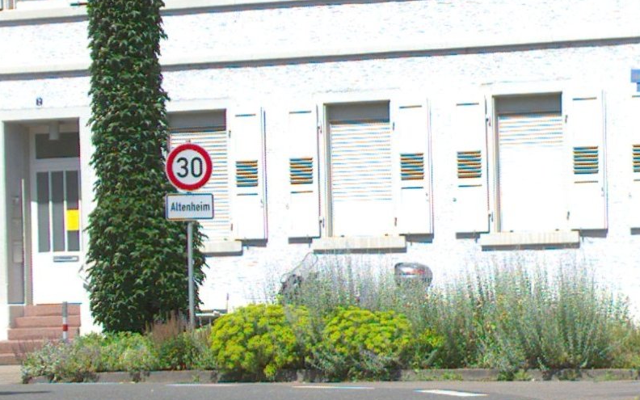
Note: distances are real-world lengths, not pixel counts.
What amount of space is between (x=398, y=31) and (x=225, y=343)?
25.7ft

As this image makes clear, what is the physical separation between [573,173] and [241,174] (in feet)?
20.7

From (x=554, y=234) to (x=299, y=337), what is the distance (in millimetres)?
7059

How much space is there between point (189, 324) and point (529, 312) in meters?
4.63

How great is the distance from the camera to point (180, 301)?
35.2m

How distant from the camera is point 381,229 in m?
39.2

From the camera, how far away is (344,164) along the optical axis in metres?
39.4

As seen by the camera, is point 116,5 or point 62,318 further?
point 62,318

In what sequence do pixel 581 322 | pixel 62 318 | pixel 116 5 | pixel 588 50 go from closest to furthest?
1. pixel 581 322
2. pixel 116 5
3. pixel 588 50
4. pixel 62 318

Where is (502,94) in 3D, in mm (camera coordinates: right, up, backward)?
(2522, 1458, -38400)

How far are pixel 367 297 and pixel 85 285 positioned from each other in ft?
34.3

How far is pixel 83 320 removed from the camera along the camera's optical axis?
4127 cm

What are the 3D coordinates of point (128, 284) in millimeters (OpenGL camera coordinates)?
(-2392, -1050, -34808)

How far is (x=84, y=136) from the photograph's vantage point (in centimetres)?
4184

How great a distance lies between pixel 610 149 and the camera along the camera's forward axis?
124 feet

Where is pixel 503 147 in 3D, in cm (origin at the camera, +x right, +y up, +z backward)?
(254, 73, -3833)

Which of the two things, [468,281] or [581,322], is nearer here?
[581,322]

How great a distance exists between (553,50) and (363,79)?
2893 millimetres

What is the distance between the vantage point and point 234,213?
34137 mm

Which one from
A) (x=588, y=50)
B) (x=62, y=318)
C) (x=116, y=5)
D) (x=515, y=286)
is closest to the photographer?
(x=515, y=286)

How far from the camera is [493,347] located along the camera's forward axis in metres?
31.2

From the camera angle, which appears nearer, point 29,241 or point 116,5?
point 116,5

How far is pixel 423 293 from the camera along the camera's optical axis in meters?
32.4
